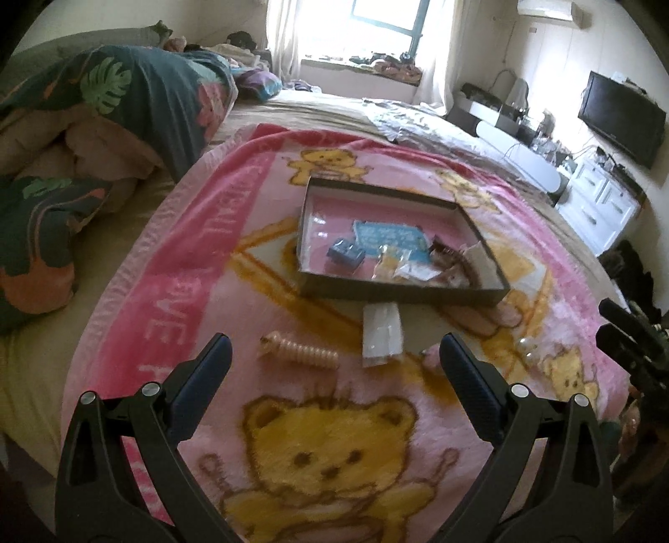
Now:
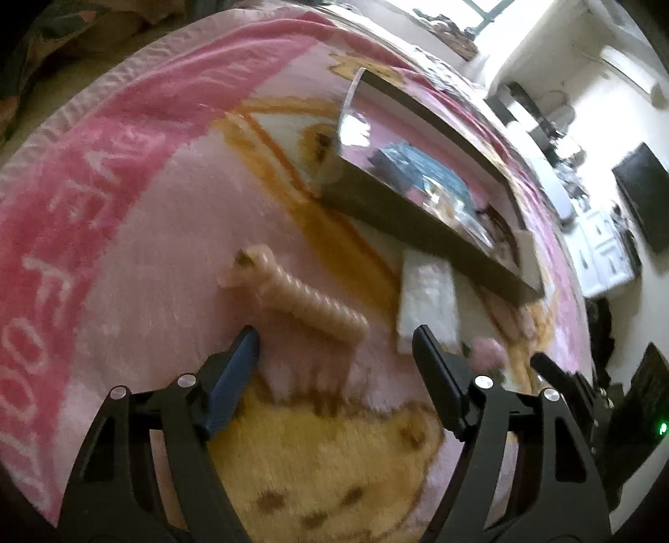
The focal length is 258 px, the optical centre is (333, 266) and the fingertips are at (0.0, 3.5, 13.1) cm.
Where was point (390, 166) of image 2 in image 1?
[341, 255]
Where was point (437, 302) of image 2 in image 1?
[388, 332]
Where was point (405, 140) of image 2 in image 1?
[358, 220]
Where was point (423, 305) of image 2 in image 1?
[378, 337]
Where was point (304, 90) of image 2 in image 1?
[276, 214]
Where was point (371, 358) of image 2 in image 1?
[350, 375]
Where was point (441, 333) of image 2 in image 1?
[391, 351]
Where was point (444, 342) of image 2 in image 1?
[395, 356]
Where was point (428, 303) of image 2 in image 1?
[381, 334]
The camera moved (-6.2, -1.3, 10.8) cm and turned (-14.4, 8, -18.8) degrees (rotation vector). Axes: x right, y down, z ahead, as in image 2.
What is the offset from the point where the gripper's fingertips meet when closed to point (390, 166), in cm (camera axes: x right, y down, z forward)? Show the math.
Match in image 1: (341, 255)
Lens distortion: small
Corrected for the turn = (341, 255) rotated by (14.4, -8, 18.8) degrees = (319, 186)
Parallax in x = 319 - 390 = -71 px
Pixels from centre = 319 - 333 = -14 px
Depth = (focal length × move right - pixels from centre × move ahead) / parallax = (258 × (-6.2) - (-14) × 10.8) / (-71) = (-1599.6 - (-151.2)) / (-71) = -1448.4 / (-71) = 20.4 cm
Right of the camera ≈ 4.8 cm
Down from the camera ≈ -8.5 cm
Offset = (right, down, depth) - fingertips = (4.8, -8.5, 20.4) - (0.0, 3.5, 13.1) = (4.8, -12.0, 7.3) cm
If I closed now, would that point be between the fingertips? no
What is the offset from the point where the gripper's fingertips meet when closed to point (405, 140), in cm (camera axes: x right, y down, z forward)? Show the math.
Match in image 1: (358, 220)
Lens distortion: too large to triangulate
Depth ≈ 27.8 cm
Right of the camera ≈ 8.7 cm
Down from the camera ≈ -15.2 cm
Offset = (right, down, depth) - fingertips = (8.7, -15.2, 27.8) - (0.0, 3.5, 13.1) = (8.7, -18.7, 14.7) cm
If I closed now, would that point be between the fingertips? no
